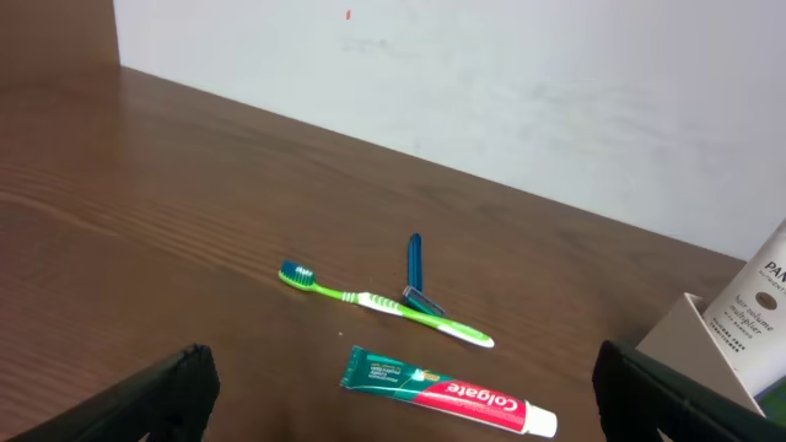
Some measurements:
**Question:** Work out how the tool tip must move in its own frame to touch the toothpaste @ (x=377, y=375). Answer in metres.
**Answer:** 0.012 meters to the left; 0.138 meters down; 0.125 meters forward.

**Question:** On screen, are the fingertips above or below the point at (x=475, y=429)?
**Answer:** Above.

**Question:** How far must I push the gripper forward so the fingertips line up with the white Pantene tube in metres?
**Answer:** Roughly 0.121 meters.

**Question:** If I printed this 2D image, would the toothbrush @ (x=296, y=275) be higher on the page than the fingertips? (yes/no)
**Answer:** Yes.

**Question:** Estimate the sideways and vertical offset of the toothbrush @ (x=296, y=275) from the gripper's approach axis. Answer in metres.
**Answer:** 0.081 meters to the left; 0.112 meters down.

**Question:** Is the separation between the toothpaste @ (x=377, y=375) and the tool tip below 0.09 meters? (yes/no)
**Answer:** No.

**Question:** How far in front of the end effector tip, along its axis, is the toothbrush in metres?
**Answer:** Roughly 0.205 meters.

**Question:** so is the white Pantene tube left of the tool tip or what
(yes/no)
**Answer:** No.

